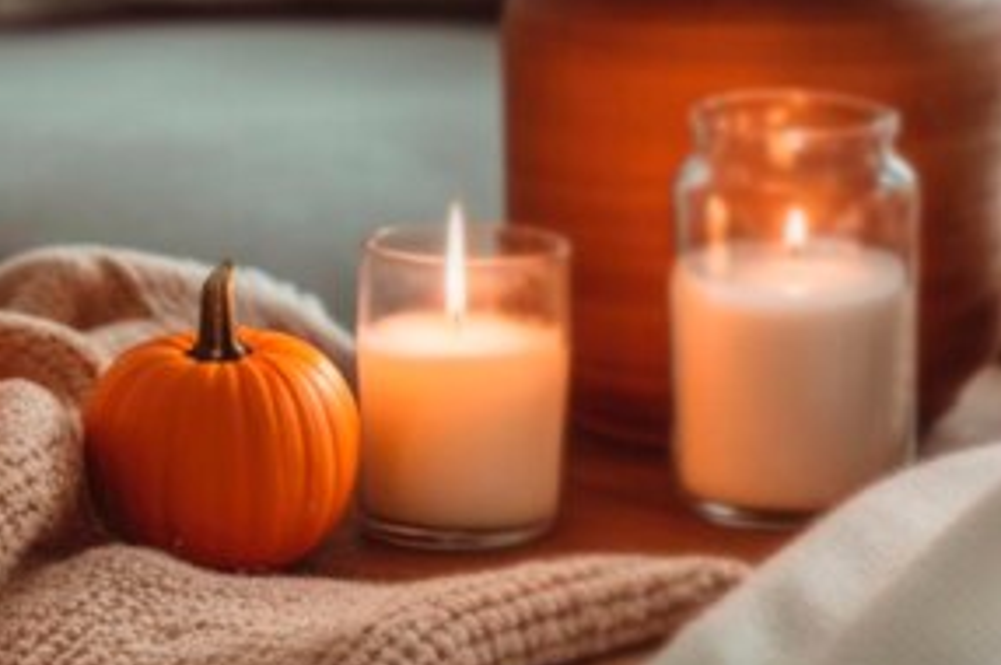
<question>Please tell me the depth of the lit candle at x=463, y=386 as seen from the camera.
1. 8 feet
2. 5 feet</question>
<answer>2. 5 feet</answer>
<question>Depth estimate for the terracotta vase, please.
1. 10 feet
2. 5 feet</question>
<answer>2. 5 feet</answer>
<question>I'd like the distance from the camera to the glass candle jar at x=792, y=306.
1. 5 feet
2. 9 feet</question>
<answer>1. 5 feet</answer>
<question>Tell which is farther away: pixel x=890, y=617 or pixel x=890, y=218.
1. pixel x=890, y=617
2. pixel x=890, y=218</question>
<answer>2. pixel x=890, y=218</answer>
